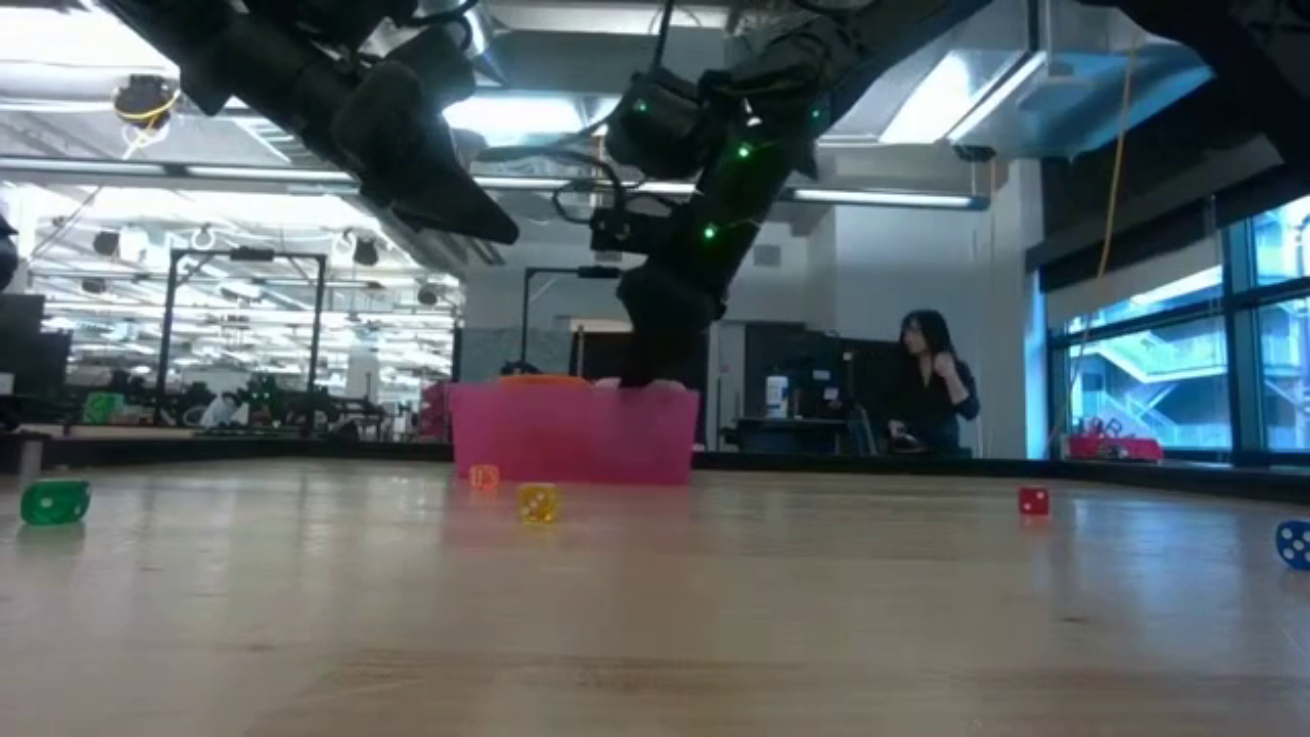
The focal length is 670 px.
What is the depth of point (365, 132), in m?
0.35
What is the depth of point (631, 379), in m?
0.49
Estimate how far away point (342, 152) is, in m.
0.35
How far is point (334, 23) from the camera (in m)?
0.43
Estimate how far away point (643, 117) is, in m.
0.48
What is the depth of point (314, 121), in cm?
40.9
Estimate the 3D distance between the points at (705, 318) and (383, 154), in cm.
21.8
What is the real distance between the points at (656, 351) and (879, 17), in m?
0.27
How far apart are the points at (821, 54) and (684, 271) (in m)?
0.17
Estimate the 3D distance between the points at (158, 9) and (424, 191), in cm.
18.1
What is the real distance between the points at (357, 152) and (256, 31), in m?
0.14
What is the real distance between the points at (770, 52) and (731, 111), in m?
0.05
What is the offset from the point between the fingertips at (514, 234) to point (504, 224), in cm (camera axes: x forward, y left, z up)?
-1.1, 0.4, 0.4
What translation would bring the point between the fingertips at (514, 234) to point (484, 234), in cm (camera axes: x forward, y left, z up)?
0.2, 2.1, 0.0
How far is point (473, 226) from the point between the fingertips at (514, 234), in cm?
2.9
